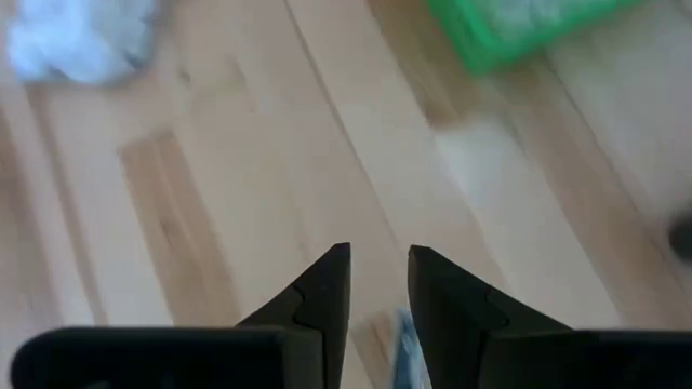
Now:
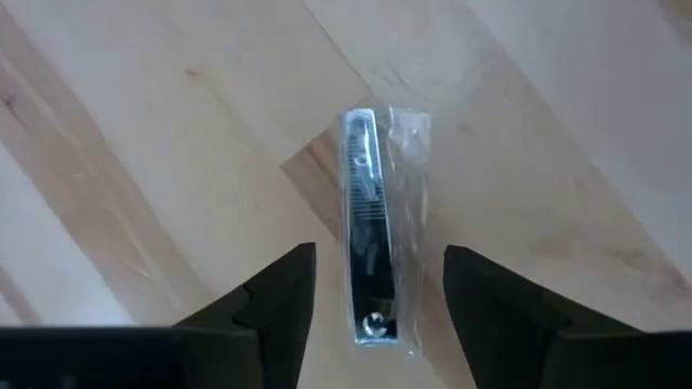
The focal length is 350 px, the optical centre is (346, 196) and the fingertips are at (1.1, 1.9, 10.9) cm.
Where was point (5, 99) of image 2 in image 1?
[163, 223]
